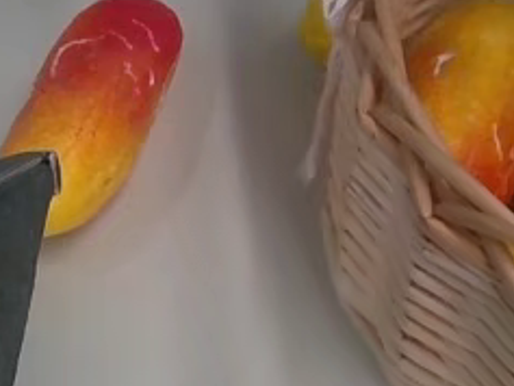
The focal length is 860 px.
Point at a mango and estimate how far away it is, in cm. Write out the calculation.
Pixel: (111, 66)
Opposite edges: (35, 84), (143, 139)
Span in the image = sqrt((143 - 35)^2 + (139 - 84)^2) = 121 px
True span ≈ 4.0 cm
Depth = focal length * true span / span in the image = 860 * 4.0 / 121 = 28.4 cm
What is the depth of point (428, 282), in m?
0.213
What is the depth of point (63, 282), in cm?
27.8
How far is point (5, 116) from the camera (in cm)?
32.4
